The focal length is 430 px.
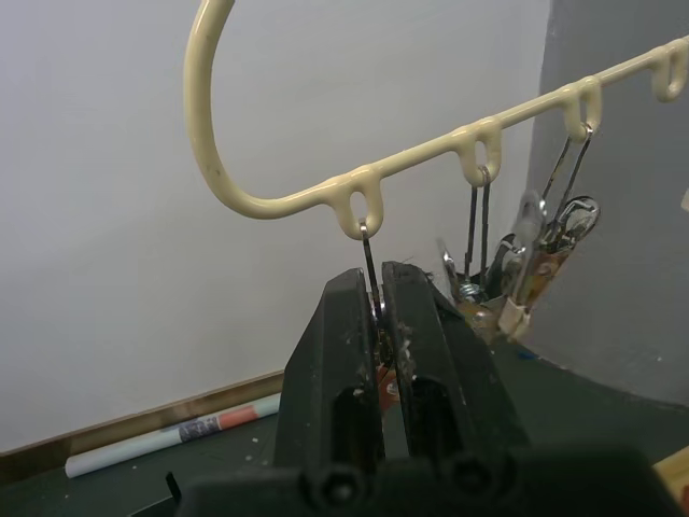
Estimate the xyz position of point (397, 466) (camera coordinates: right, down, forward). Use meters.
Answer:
(0.007, 0.027, 0.054)

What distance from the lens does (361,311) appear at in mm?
82

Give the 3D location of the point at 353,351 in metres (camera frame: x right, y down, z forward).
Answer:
(0.001, 0.016, 0.071)

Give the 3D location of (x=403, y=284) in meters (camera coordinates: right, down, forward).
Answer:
(0.011, 0.006, 0.086)

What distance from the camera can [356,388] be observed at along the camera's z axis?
0.217 ft

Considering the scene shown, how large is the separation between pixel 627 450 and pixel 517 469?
0.01m

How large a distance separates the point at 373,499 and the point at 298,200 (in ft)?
0.31

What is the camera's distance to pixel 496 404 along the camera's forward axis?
6.5 cm

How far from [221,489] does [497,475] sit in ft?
0.11

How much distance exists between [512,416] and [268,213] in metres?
0.10

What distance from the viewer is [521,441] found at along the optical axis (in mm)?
63

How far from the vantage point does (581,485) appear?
47mm

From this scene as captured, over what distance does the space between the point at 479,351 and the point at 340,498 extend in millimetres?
34

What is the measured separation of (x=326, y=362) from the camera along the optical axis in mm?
70

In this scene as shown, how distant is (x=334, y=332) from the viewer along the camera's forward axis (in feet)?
0.25

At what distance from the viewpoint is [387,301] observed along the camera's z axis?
83 millimetres

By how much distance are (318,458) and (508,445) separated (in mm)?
28

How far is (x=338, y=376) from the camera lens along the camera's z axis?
67 millimetres
